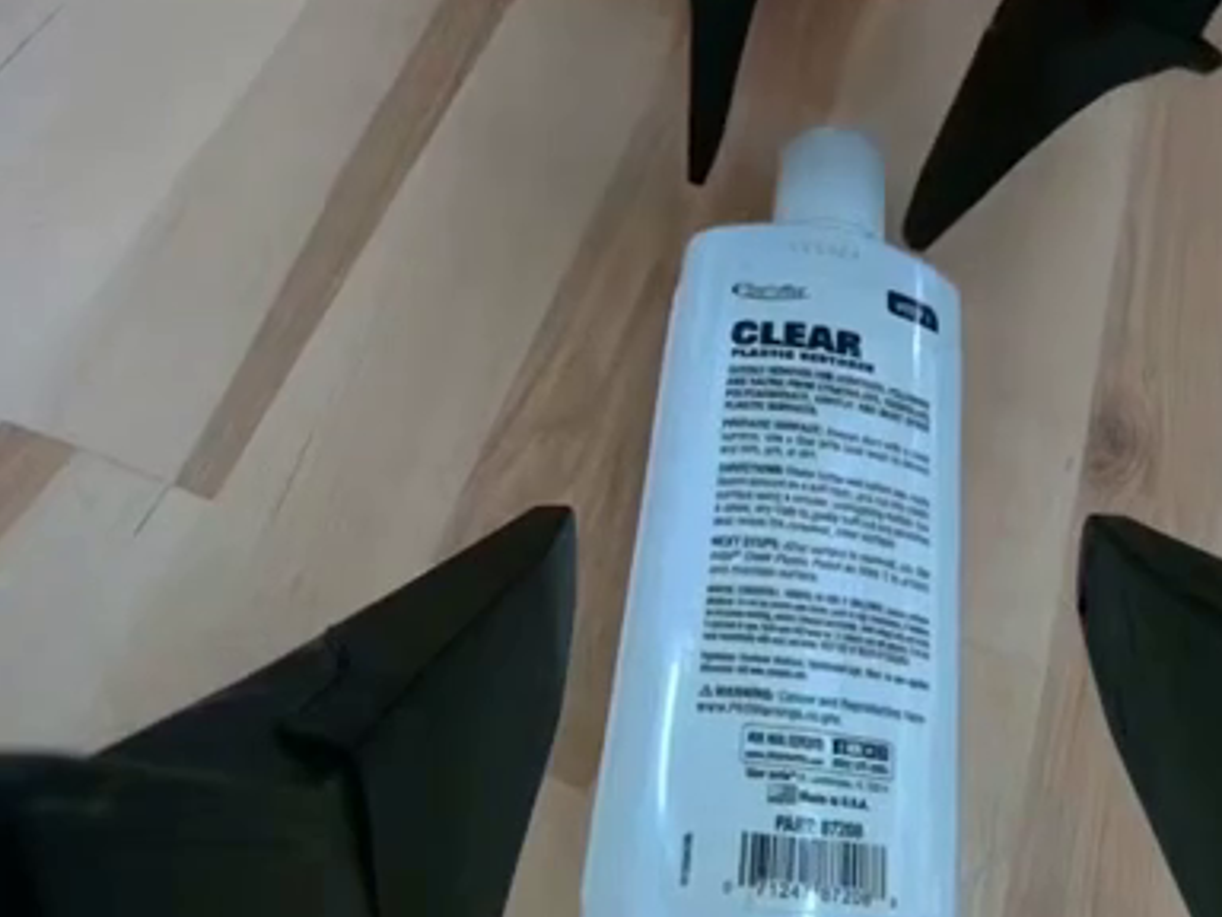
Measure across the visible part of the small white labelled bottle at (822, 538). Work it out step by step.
Real size: about 6.3 cm
Opposite edges: (638, 537), (960, 540)
Size in pixels = sqrt((960 - 638)^2 + (540 - 537)^2) = 322 px
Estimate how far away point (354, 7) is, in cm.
26.3
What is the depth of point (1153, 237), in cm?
29.2
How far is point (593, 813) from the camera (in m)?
0.19
